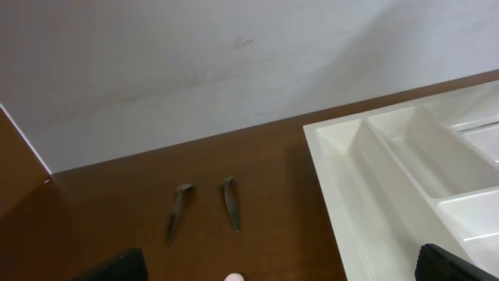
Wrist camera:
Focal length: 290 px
Input: Straight-line distance, gripper fingertips to the slim metal utensil at pixel (226, 182)?
[A] 36.6 cm
[B] 24.7 cm
Output: A
